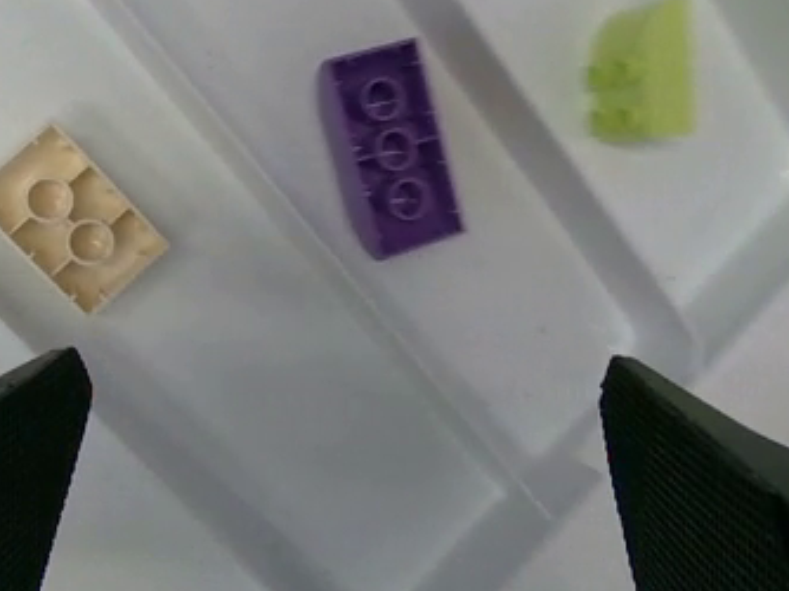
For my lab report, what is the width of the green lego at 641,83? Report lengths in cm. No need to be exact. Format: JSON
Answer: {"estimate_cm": 4}
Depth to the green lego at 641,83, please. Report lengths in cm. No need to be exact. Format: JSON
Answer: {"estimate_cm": 31}
